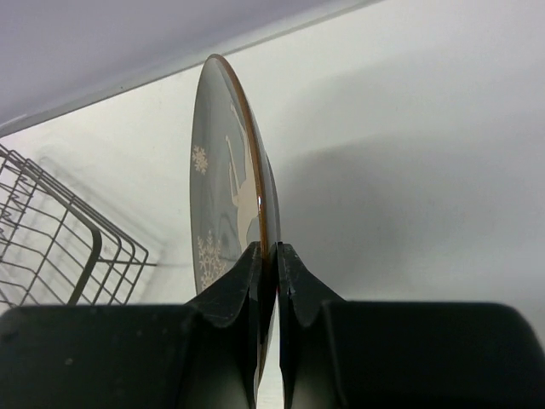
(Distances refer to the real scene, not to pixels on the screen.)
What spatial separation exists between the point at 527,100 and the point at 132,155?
487 mm

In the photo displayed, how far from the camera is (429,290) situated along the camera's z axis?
298 millimetres

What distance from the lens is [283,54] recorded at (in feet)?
1.400

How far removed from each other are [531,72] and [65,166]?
2.123 ft

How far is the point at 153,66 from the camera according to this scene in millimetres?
527

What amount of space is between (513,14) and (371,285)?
0.965 feet

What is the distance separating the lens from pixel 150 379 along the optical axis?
0.105 feet

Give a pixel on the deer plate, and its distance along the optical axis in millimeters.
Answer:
(223, 205), 204 millimeters

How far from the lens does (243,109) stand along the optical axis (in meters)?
0.152

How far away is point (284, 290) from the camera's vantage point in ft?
0.311

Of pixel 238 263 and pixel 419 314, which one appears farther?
pixel 238 263

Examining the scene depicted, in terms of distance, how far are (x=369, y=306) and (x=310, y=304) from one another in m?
0.047

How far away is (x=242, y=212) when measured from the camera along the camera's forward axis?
0.583 ft

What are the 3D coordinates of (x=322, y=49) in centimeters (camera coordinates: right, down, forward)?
(6.4, -18.5, 40.3)

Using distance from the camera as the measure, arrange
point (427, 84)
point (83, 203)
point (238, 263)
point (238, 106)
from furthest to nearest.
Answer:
point (83, 203), point (427, 84), point (238, 106), point (238, 263)

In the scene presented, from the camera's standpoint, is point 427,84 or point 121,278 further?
point 121,278

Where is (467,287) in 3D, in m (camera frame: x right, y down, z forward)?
(0.170, 0.073, 0.287)

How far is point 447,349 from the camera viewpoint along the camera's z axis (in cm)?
3.1
